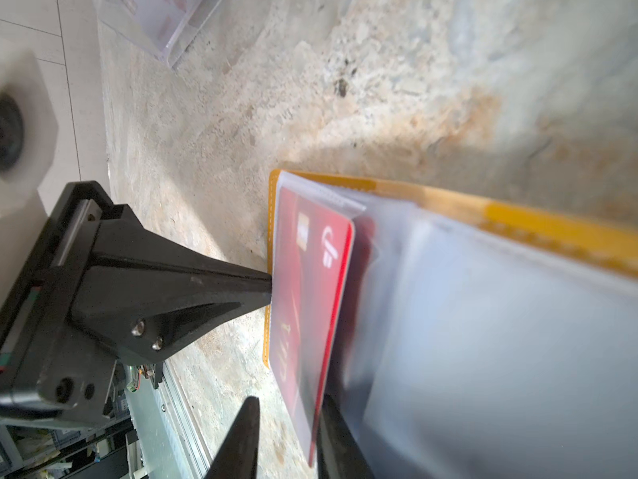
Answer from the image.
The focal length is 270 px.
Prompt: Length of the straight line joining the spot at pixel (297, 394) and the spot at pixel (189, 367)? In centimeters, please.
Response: 22.1 centimeters

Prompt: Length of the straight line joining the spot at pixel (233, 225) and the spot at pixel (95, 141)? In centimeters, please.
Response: 54.1 centimeters

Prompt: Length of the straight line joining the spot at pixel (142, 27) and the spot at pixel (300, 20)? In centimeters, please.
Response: 14.6 centimeters

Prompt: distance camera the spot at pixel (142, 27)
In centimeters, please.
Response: 18.2 centimeters

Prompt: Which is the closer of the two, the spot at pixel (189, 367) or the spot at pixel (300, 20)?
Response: the spot at pixel (300, 20)

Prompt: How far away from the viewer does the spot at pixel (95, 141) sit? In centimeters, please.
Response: 49.5 centimeters

